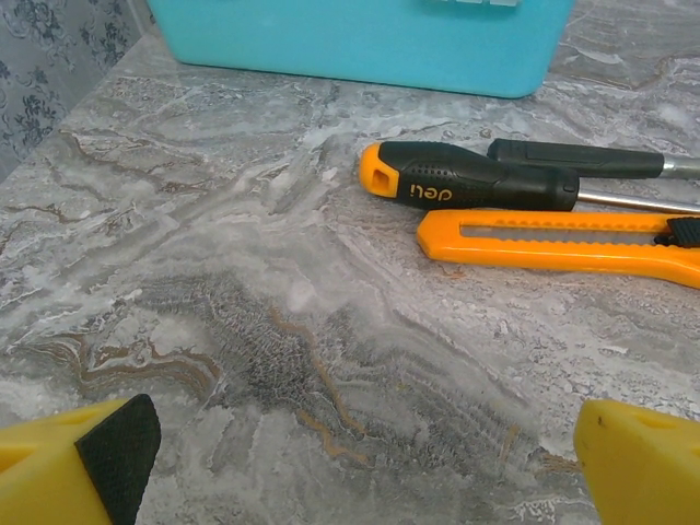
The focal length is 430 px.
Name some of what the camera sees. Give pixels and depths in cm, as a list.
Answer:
- screwdriver [470, 181]: 19.0 cm

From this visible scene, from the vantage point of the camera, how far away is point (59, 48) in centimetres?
33.2

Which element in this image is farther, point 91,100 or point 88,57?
point 88,57

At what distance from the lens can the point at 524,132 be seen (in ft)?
0.79

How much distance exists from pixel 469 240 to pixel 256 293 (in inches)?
3.67

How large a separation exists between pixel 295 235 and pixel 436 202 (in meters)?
0.07

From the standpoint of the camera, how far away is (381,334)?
6.68 inches

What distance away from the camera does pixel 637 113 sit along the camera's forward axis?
24.8 centimetres

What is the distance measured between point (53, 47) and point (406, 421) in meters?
0.38

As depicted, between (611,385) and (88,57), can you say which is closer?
(611,385)

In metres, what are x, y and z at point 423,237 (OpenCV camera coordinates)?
(0.030, -0.011, 0.186)

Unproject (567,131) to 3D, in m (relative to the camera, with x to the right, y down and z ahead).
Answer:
(0.120, -0.074, 0.240)

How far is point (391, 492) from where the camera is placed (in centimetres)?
13.6

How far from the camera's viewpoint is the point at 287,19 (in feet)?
0.81

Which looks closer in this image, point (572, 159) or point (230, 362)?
point (230, 362)

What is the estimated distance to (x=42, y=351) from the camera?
0.17m

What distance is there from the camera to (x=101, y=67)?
0.38 meters

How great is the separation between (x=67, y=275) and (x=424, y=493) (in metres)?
0.18
